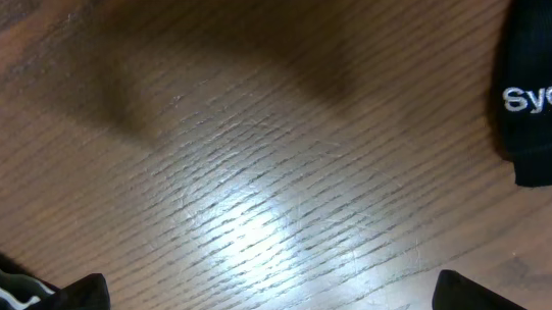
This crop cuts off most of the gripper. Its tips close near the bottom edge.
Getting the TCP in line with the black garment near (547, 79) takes 100 mm to the right and 55 mm up.
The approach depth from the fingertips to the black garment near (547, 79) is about 51 mm.
